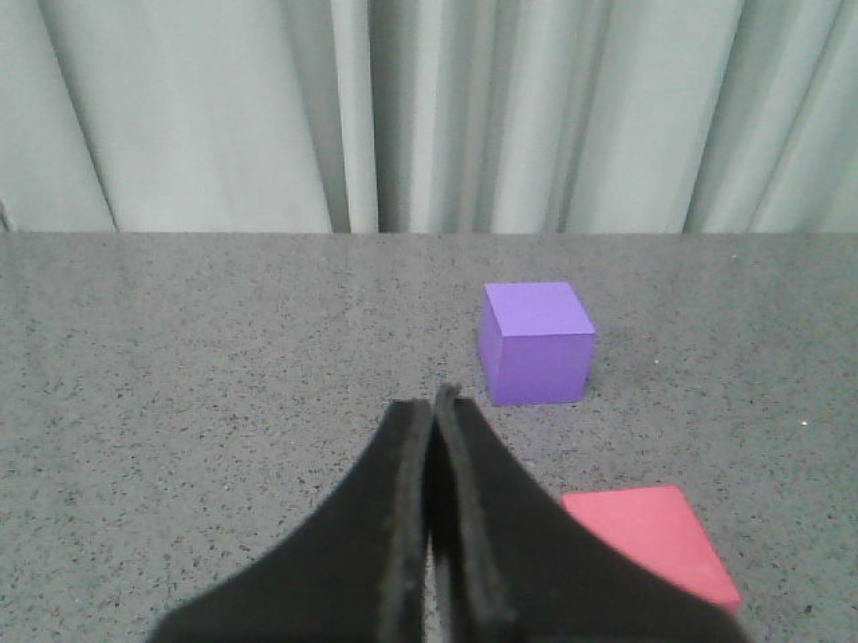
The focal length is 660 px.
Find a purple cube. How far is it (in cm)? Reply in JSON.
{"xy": [538, 334], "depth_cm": 41.1}
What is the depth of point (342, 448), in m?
0.40
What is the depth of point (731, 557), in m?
0.35
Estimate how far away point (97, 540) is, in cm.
34.5
